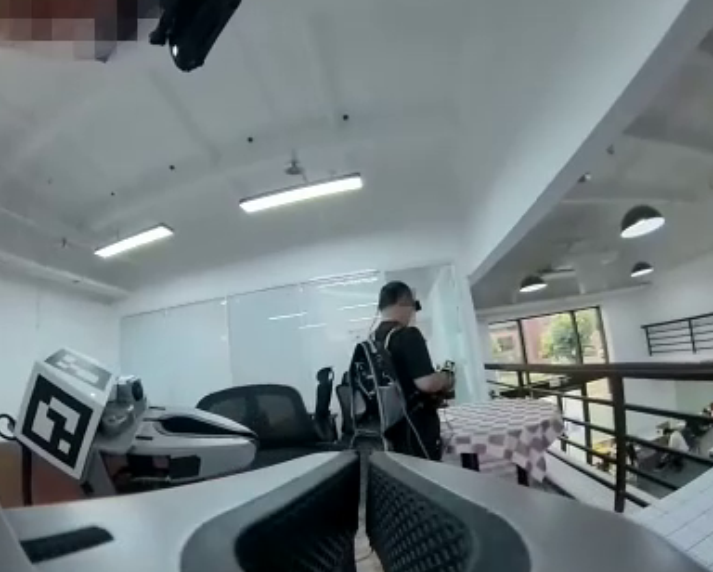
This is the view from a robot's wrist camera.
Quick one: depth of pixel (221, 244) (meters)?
Estimated at 3.897 meters.
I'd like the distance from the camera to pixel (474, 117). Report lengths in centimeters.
I'd say 238.7 centimeters.
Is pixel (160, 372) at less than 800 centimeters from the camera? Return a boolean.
true
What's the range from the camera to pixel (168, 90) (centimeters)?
The depth is 202.0 centimeters.
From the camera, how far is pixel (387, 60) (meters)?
Somewhere near 2.094 meters.
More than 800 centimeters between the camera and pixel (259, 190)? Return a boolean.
false
